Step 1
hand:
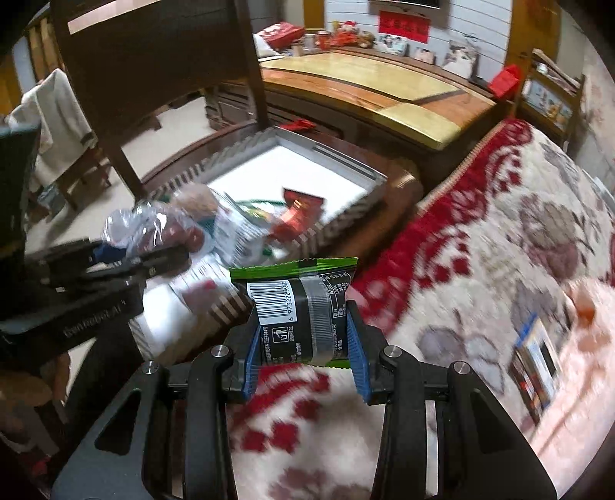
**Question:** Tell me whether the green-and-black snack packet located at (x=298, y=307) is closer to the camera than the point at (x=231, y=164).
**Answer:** yes

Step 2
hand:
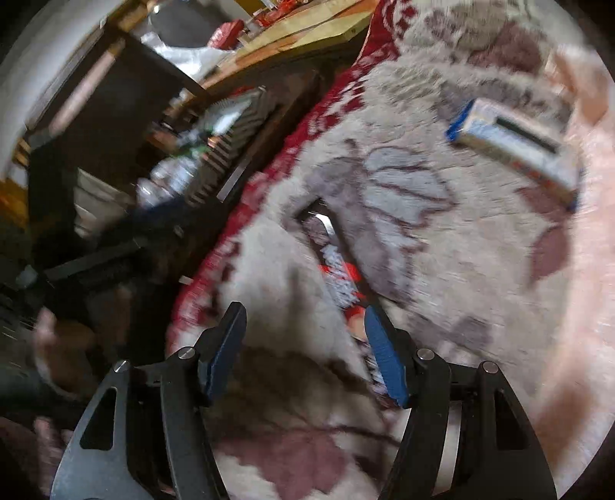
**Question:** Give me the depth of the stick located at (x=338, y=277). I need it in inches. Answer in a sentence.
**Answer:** From the viewpoint of this photo, the stick located at (x=338, y=277) is 5.9 inches away.

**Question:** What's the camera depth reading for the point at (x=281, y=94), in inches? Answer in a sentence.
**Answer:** Judging by eye, the point at (x=281, y=94) is 12.7 inches from the camera.

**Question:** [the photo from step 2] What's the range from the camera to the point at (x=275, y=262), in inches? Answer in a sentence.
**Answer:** The z-distance from the camera to the point at (x=275, y=262) is 7.9 inches.

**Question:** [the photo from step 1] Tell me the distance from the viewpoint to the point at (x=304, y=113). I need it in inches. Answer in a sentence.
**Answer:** Along the camera's viewing axis, the point at (x=304, y=113) is 26.0 inches out.

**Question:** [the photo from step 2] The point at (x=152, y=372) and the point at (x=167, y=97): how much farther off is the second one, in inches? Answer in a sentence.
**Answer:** Taking the point at (x=152, y=372) as the reference, the point at (x=167, y=97) is farther away by 14.7 inches.

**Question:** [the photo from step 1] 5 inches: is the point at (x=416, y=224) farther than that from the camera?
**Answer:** yes

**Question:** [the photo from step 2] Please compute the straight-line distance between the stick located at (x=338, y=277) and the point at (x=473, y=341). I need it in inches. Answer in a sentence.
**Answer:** Between the stick located at (x=338, y=277) and the point at (x=473, y=341), the distance is 3.7 inches.

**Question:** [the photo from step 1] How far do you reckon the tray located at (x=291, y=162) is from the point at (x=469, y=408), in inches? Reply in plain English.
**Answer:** Straight-line distance, the tray located at (x=291, y=162) to the point at (x=469, y=408): 14.5 inches.

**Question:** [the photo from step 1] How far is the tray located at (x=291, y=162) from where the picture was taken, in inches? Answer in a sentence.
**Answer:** Along the camera's viewing axis, the tray located at (x=291, y=162) is 14.0 inches out.

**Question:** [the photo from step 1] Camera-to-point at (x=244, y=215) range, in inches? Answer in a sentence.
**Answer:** The range from the camera to the point at (x=244, y=215) is 8.6 inches.

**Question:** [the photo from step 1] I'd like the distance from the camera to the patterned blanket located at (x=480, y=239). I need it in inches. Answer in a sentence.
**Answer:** The photo places the patterned blanket located at (x=480, y=239) at a depth of 10.4 inches.

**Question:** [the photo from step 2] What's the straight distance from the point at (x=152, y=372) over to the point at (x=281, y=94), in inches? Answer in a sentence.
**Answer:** The distance of the point at (x=152, y=372) from the point at (x=281, y=94) is about 15.5 inches.

